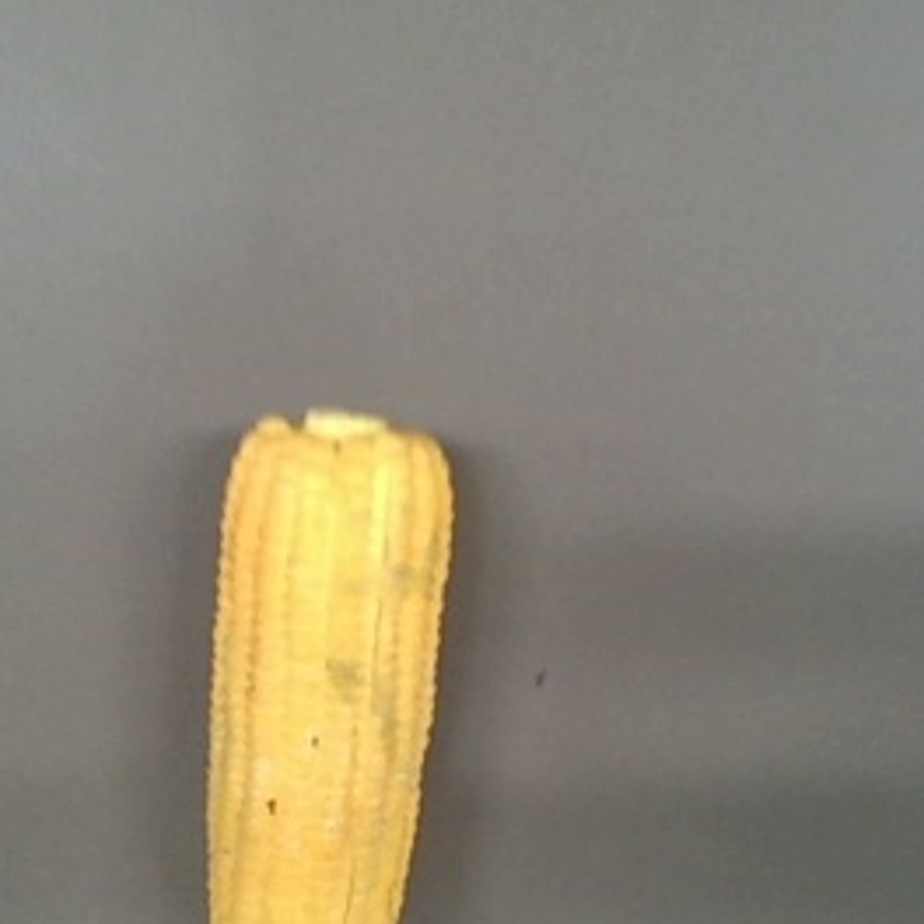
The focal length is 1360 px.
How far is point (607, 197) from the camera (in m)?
0.315
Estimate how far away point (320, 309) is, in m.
0.321
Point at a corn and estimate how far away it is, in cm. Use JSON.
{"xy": [341, 498], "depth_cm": 28.5}
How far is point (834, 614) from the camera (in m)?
0.327
